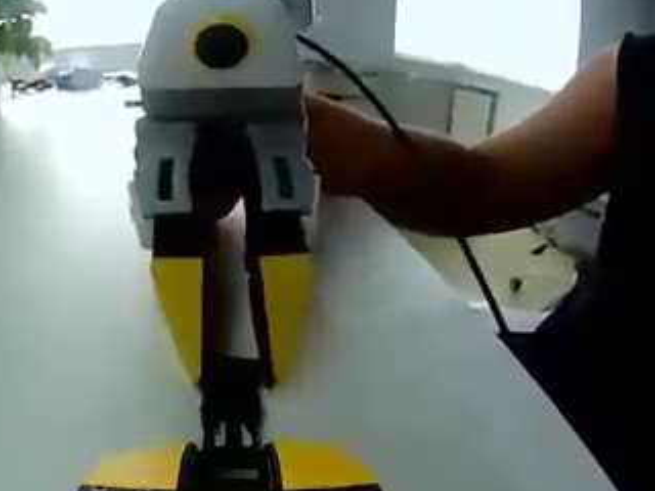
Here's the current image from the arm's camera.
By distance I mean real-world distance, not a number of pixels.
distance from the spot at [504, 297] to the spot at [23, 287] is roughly 69 in
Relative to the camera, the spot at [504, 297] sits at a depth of 66 in.
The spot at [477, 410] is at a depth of 6 in.
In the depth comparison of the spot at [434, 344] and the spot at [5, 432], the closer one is the spot at [5, 432].
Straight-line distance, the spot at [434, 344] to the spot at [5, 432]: 7 in.
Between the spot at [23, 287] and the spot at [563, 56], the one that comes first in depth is the spot at [23, 287].
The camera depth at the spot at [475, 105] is 100 in.
